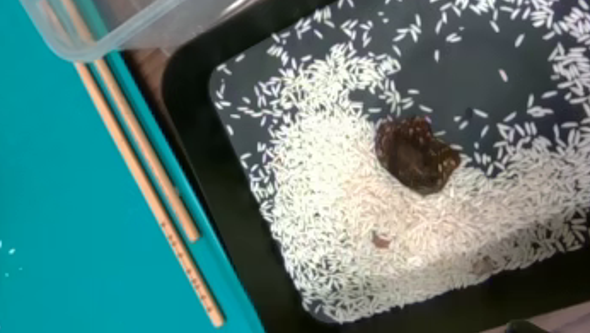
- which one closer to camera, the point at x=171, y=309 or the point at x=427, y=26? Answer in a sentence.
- The point at x=427, y=26 is closer to the camera.
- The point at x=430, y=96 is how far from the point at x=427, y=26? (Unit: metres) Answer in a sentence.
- That's roughly 0.036 m.
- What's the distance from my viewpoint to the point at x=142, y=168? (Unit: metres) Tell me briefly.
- Roughly 0.341 m from the viewpoint.
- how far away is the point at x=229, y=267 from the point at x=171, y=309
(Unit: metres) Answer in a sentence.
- My estimate is 0.061 m.
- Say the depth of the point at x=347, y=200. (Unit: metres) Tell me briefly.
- 0.314 m.
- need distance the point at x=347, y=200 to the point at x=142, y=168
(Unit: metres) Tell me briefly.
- Best guess: 0.128 m.
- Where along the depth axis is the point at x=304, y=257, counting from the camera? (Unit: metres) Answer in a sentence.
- The camera is 0.325 m from the point at x=304, y=257.
